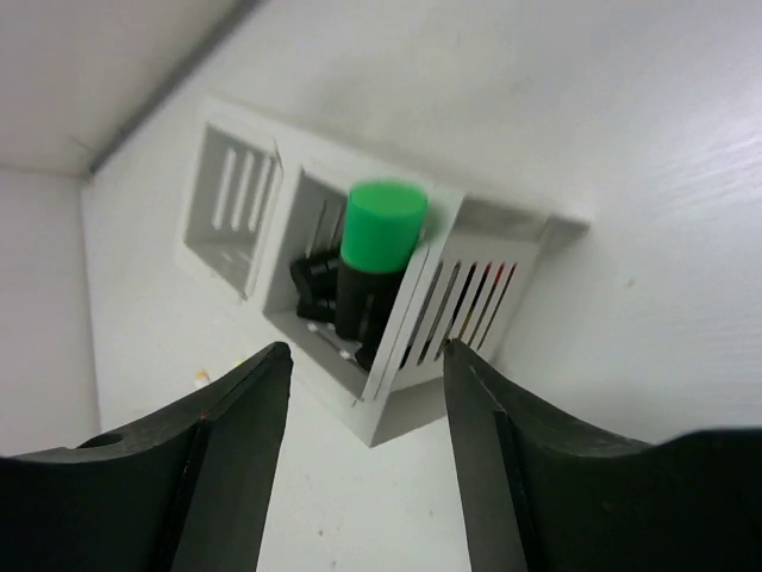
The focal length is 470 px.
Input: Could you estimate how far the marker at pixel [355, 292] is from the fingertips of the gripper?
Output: Distance is 3.9cm.
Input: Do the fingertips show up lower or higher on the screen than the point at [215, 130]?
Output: The fingertips are lower in the camera image.
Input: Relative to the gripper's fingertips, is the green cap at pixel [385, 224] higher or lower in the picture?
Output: In the picture, the green cap at pixel [385, 224] appears higher than the gripper's fingertips.
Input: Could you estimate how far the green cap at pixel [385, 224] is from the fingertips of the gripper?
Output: Distance is 4.3cm.
